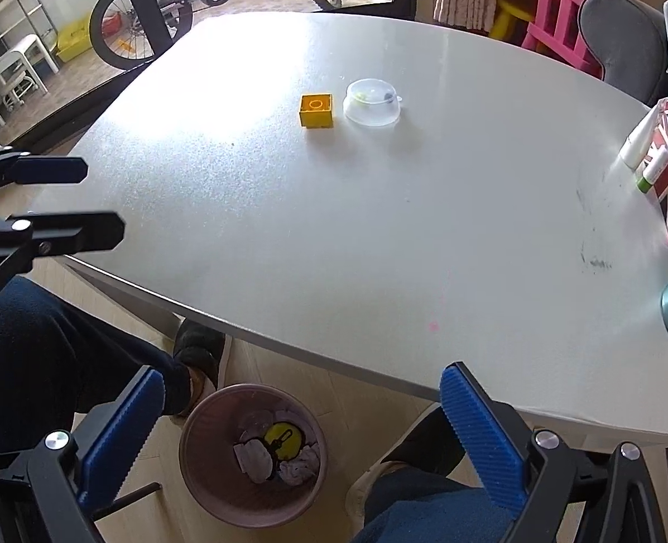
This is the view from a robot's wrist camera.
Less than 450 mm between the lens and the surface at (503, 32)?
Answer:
No
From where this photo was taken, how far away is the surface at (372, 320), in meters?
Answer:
Around 0.235 m
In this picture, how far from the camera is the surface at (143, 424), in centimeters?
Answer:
Around 8.3 cm
